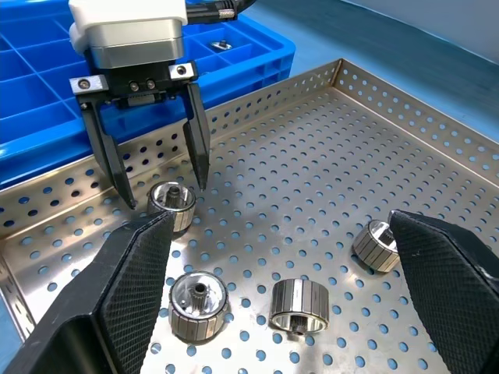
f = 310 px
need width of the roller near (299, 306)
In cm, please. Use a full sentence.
Measured across, the roller near (299, 306) comes to 3.4 centimetres.
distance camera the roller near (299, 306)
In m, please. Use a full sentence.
In camera coordinates, the roller near (299, 306) has a depth of 0.176 metres.
